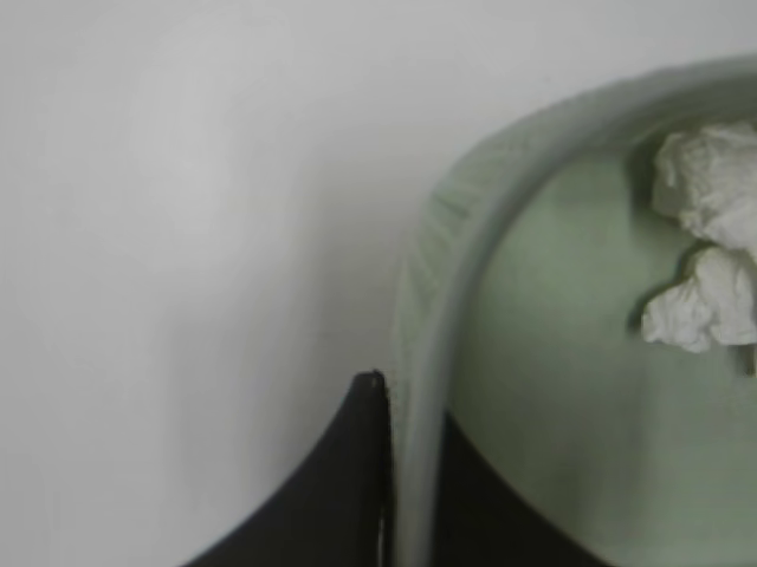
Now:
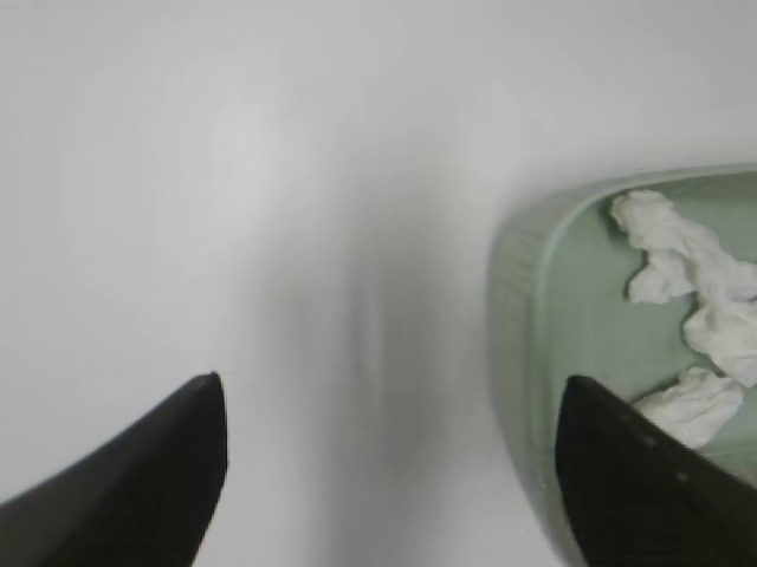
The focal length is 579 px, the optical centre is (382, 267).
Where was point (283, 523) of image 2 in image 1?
out of view
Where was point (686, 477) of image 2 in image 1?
on the gripper
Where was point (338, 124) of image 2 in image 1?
out of view
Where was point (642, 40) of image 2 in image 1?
out of view
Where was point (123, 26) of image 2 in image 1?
out of view
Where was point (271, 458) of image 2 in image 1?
out of view
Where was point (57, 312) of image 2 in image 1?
out of view
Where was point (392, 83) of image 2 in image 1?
out of view
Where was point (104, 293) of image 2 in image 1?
out of view
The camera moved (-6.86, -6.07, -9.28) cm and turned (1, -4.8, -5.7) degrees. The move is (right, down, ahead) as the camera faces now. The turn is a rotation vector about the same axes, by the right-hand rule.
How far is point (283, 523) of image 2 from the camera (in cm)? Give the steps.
Same point in image 1: out of view, so can't triangulate
Depth ≈ 28.7 cm
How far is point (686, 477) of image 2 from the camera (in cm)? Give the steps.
Same point in image 1: it moves with the camera, so can't triangulate
Depth ≈ 8.1 cm
